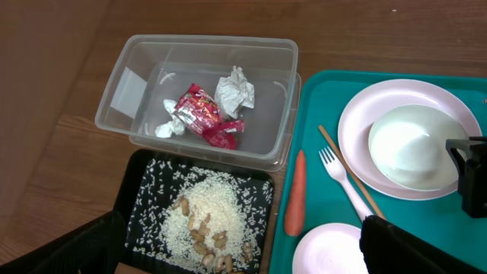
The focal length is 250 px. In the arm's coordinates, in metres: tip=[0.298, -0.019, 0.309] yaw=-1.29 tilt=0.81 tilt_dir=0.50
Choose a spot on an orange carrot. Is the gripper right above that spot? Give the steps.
Orange carrot: at (294, 216)
Where the gripper would land: (287, 223)
Gap right in the image ~ 0.011 m
Gap up in the image ~ 0.010 m
Image right, in the arm's axes = (cos(yaw), sin(yaw)) = (cos(-1.29), sin(-1.29)) = (0.277, -0.961)
Image up, in the arm's axes = (-sin(yaw), cos(yaw)) = (0.961, 0.277)
Move = gap right * image right + gap up * image up = 0.011 * (0.277, -0.961) + 0.010 * (0.961, 0.277) = (0.013, -0.008) m
Goal = tip + move = (0.298, -0.019) + (0.013, -0.008) = (0.311, -0.027) m
Length of the move = sqrt(0.013**2 + (-0.008)**2) = 0.015 m
Lined up (within 0.02 m)? 0.015 < 0.02, so yes
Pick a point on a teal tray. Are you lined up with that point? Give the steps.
Teal tray: at (434, 219)
Where the gripper would land: (287, 223)
Gap right in the image ~ 0.199 m
Gap up in the image ~ 0.006 m
Image right, in the arm's axes = (cos(yaw), sin(yaw)) = (cos(-1.29), sin(-1.29)) = (0.277, -0.961)
Image up, in the arm's axes = (-sin(yaw), cos(yaw)) = (0.961, 0.277)
Move = gap right * image right + gap up * image up = 0.199 * (0.277, -0.961) + 0.006 * (0.961, 0.277) = (0.061, -0.190) m
Goal = tip + move = (0.298, -0.019) + (0.061, -0.190) = (0.359, -0.209) m
Length of the move = sqrt(0.061**2 + (-0.190)**2) = 0.200 m
Lined up (within 0.02 m)? 0.200 >= 0.02, so no
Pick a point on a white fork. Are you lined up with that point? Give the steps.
White fork: at (332, 164)
Where the gripper would land: (287, 223)
Gap right in the image ~ 0.073 m
Gap up in the image ~ 0.089 m
Image right, in the arm's axes = (cos(yaw), sin(yaw)) = (cos(-1.29), sin(-1.29)) = (0.277, -0.961)
Image up, in the arm's axes = (-sin(yaw), cos(yaw)) = (0.961, 0.277)
Move = gap right * image right + gap up * image up = 0.073 * (0.277, -0.961) + 0.089 * (0.961, 0.277) = (0.106, -0.045) m
Goal = tip + move = (0.298, -0.019) + (0.106, -0.045) = (0.404, -0.064) m
Length of the move = sqrt(0.106**2 + (-0.045)**2) = 0.115 m
Lined up (within 0.02 m)? 0.115 >= 0.02, so no
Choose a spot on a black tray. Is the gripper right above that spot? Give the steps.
Black tray: at (134, 259)
Where the gripper would land: (287, 223)
Gap right in the image ~ -0.267 m
Gap up in the image ~ -0.061 m
Image right, in the arm's axes = (cos(yaw), sin(yaw)) = (cos(-1.29), sin(-1.29)) = (0.277, -0.961)
Image up, in the arm's axes = (-sin(yaw), cos(yaw)) = (0.961, 0.277)
Move = gap right * image right + gap up * image up = -0.267 * (0.277, -0.961) + (-0.061) * (0.961, 0.277) = (-0.133, 0.240) m
Goal = tip + move = (0.298, -0.019) + (-0.133, 0.240) = (0.165, 0.221) m
Length of the move = sqrt((-0.133)**2 + 0.240**2) = 0.274 m
Lined up (within 0.02 m)? 0.274 >= 0.02, so no
